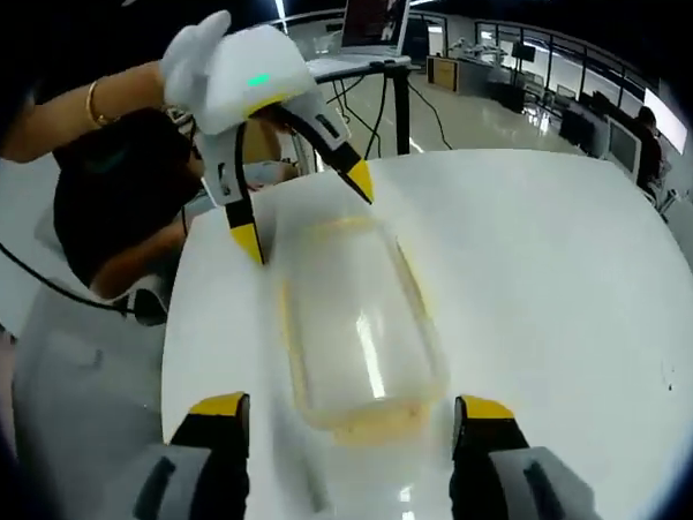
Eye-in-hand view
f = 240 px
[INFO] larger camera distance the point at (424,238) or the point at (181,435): The point at (424,238)
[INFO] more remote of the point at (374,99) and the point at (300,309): The point at (374,99)
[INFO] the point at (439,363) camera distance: 15 cm
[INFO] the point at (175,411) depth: 15 cm
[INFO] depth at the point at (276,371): 17 cm
